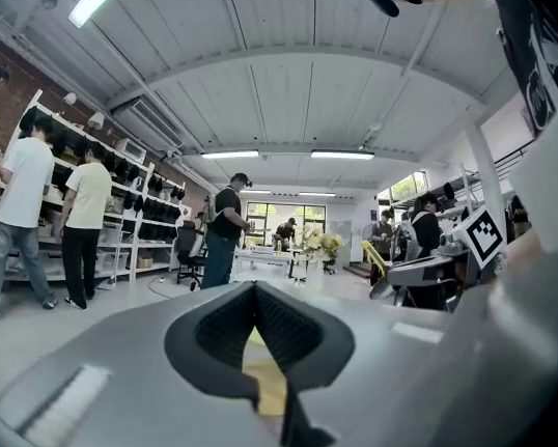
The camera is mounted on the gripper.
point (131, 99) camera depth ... 1.3 m
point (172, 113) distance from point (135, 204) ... 1.7 m
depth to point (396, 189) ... 5.4 m
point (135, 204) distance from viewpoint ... 1.9 m
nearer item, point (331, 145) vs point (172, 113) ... point (172, 113)
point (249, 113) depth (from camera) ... 2.2 m
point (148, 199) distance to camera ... 2.1 m
